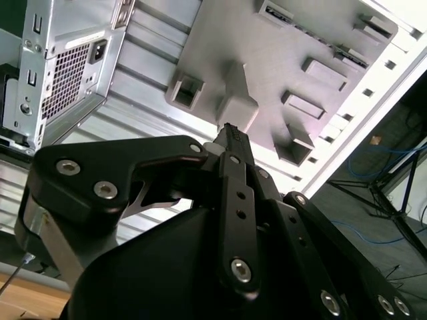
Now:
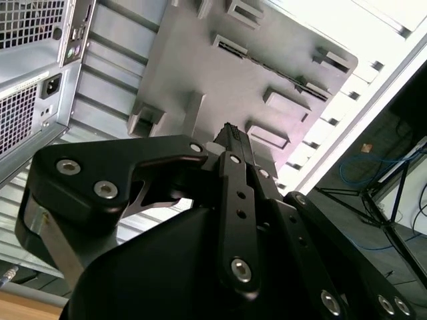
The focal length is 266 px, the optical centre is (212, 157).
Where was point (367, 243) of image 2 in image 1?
[374, 237]
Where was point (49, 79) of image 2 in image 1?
[98, 43]
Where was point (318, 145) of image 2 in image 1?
[352, 117]
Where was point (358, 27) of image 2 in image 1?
out of view
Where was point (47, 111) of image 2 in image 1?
[91, 78]
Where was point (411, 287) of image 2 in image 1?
[418, 281]
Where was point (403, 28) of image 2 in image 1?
out of view
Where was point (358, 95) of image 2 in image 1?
[394, 65]
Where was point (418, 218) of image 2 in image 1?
[426, 210]
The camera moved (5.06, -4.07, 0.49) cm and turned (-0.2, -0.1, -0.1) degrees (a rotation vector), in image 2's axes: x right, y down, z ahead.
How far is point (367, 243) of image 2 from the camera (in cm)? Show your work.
In image 1: (374, 237)
Lens distortion: small
Without the rotation = (374, 237) rotated by (0.2, 0.1, 0.1) degrees = (374, 236)
Parallax in x = 374 - 367 = 7 px, too small to triangulate
Estimated depth ≈ 162.9 cm
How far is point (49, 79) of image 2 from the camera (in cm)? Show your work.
In image 1: (98, 43)
Lens distortion: small
Without the rotation = (98, 43) rotated by (0.2, 0.1, 0.1) degrees = (99, 42)
Parallax in x = 99 - 49 = 50 px
Pixels from centre = 99 - 212 = -113 px
Depth = (focal length * move right - pixels from centre * move ahead) / parallax = (266 * 5.06 - (-113) * 0.49) / 50 = (1345.96 - (-55.37)) / 50 = 1401.33 / 50 = 28.0 cm
